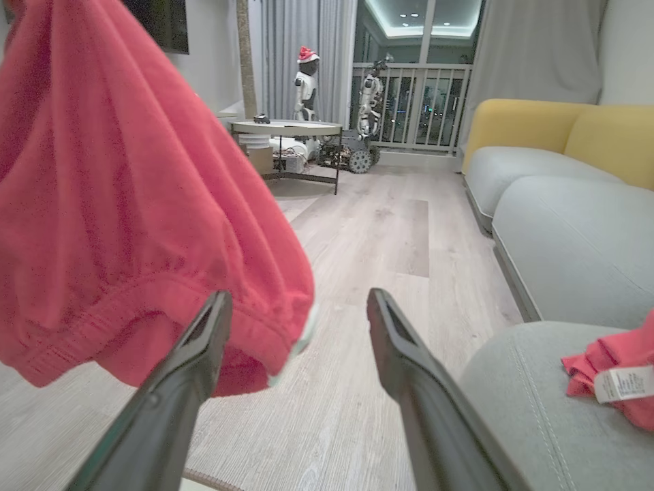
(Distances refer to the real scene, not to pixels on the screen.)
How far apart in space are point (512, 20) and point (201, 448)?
383.6 centimetres

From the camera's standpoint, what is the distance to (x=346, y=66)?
3.58 meters

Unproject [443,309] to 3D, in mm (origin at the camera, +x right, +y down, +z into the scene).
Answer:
(385, 215, 1173)

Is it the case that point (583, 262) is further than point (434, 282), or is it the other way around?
point (434, 282)

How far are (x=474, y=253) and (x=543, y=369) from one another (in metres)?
1.30

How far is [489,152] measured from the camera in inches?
92.27

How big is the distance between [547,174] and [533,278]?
2.357 feet

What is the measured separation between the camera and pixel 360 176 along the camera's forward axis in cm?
313.2

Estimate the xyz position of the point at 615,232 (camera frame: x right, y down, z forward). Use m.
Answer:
(0.690, -0.032, 0.870)

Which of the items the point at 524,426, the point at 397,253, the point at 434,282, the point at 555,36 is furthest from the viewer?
the point at 555,36

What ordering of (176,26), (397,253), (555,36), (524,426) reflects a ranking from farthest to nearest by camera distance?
(555,36) > (176,26) > (397,253) > (524,426)

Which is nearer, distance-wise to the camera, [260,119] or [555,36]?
[260,119]

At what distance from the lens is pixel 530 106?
8.308 ft

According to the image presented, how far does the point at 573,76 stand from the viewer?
2938 millimetres

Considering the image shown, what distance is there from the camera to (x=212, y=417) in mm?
708

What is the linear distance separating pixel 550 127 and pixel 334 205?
161.6cm

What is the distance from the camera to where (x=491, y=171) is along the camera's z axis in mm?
1893

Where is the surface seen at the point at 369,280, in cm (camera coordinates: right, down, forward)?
(16.1, 13.6, 132.4)

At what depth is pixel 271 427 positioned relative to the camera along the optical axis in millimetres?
702

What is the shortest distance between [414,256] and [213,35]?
2.44 m

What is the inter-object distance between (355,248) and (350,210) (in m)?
0.60

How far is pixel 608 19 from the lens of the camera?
2.84 metres

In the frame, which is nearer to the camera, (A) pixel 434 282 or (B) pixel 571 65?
(A) pixel 434 282
